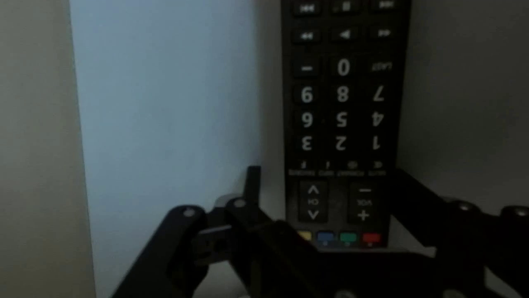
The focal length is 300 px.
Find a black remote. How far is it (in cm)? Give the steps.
Location: (344, 34)
Endpoints: (284, 125), (398, 125)
Size in the image = 398 - 284 = 114 px
True size ≈ 4.6 cm
Distance from the camera = focal length · true size / size in the image = 300 · 4.6 / 114 = 12.1 cm
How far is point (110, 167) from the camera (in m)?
0.169
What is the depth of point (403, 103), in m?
0.143
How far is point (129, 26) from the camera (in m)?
0.144
